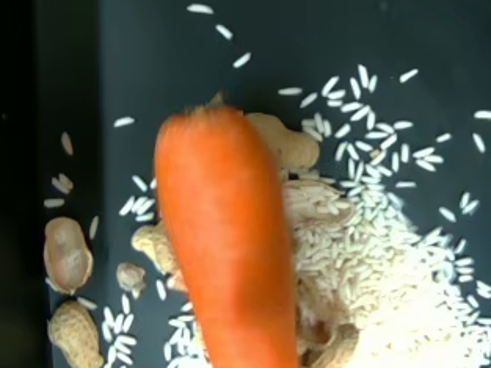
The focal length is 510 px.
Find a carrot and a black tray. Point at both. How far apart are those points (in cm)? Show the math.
Carrot: pixel (217, 177), depth ~ 12.3 cm
Black tray: pixel (65, 30), depth ~ 14.3 cm
Difference across the image ~ 6.3 cm
Depth difference = 14.3 - 12.3 = 2.0 cm
Total distance = sqrt(difference across the image**2 + depth difference**2) = sqrt(6.3**2 + 2.0**2) = 6.6 cm
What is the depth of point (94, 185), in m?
0.15
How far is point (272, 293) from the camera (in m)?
0.13
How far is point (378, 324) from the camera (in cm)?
16.5
